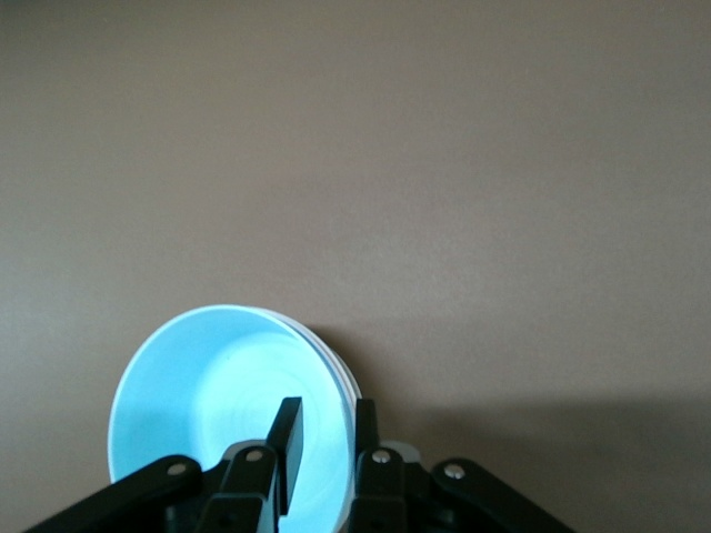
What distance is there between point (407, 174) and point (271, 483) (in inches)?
7.27

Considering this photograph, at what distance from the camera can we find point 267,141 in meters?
0.281

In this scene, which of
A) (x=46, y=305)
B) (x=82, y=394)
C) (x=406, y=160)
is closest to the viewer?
(x=406, y=160)

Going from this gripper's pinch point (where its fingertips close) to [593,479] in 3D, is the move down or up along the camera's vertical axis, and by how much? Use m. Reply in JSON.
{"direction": "down", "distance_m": 0.039}

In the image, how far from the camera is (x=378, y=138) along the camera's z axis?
0.848ft

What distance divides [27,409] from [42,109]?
23.7cm

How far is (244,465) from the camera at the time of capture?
11.3cm

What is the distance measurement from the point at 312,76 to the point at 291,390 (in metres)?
0.197

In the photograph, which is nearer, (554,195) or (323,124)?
(554,195)

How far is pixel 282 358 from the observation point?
0.737 feet

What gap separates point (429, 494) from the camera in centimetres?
10.9

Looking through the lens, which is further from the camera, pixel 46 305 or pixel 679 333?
pixel 46 305

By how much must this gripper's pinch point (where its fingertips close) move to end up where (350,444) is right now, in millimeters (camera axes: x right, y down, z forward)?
(8, 12, 10)

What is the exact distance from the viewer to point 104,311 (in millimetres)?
298

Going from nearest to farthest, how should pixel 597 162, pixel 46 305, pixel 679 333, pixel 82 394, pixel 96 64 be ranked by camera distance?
pixel 679 333
pixel 597 162
pixel 82 394
pixel 46 305
pixel 96 64

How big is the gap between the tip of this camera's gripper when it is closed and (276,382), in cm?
6.9

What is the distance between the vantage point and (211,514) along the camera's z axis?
0.292 feet

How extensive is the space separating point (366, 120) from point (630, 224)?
0.512ft

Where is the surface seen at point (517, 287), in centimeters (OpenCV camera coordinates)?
(8.2, 1.0, 22.2)

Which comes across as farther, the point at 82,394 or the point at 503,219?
the point at 82,394

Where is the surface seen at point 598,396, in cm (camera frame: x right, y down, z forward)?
(11.4, 6.1, 20.3)

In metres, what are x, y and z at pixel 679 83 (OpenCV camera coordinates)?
(0.162, -0.093, 0.215)

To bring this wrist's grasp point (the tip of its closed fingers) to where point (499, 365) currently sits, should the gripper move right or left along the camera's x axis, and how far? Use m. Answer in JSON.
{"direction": "right", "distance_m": 0.083}

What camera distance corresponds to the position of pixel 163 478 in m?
0.106

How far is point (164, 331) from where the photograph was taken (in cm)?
19.8

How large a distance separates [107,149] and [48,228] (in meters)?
0.076

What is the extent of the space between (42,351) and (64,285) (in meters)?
0.049
